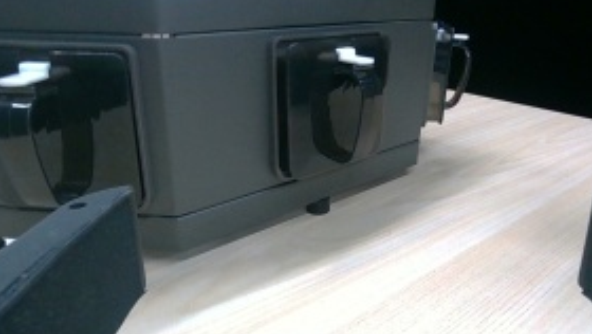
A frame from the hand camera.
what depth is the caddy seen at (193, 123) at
0.222 metres
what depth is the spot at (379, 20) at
0.280 metres
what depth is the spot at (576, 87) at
1.016 metres
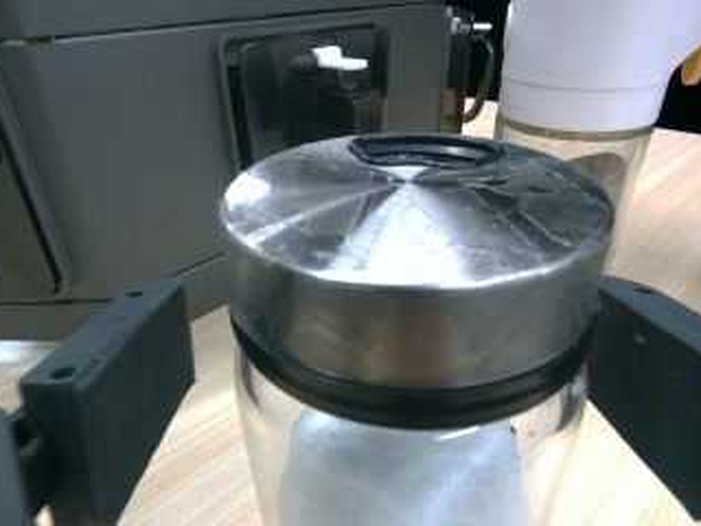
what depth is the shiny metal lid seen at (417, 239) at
0.059 metres
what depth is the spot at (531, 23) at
0.164 metres
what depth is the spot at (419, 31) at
0.236 metres
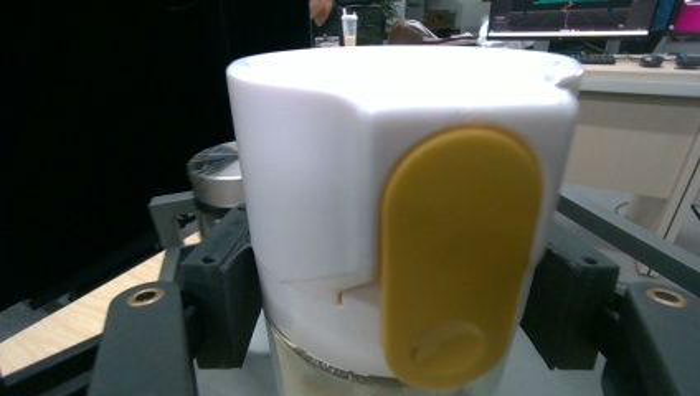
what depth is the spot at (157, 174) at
1.182 metres
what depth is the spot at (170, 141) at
1.207 metres
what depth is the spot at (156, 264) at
0.487 metres
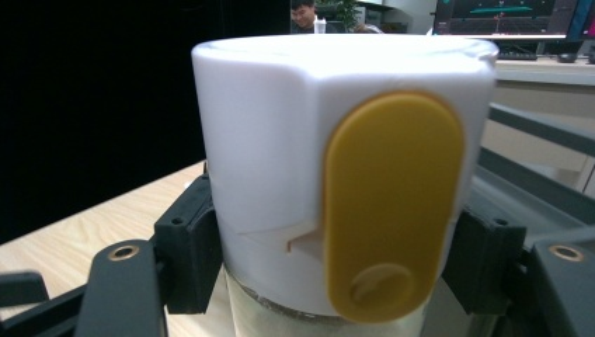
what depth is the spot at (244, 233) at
0.065 metres
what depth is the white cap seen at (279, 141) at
0.051 metres
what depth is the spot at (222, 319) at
0.285 metres
